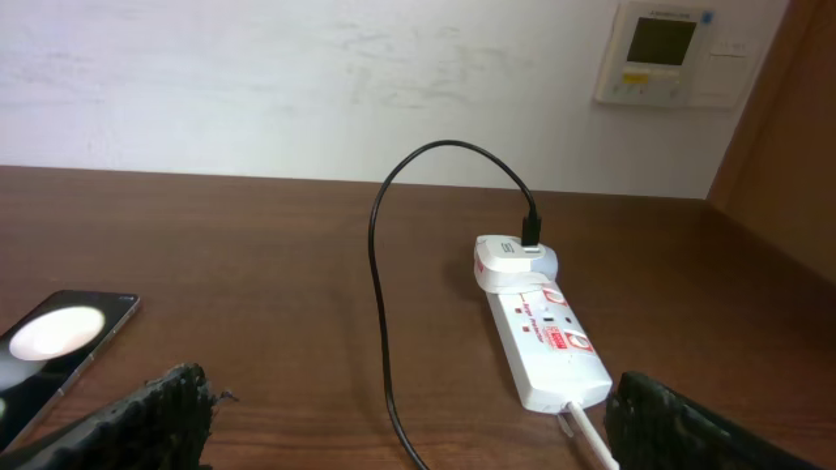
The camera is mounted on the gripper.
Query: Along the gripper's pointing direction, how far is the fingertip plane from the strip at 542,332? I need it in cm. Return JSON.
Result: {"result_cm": 20.1}
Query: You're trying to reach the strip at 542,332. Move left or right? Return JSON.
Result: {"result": "right"}
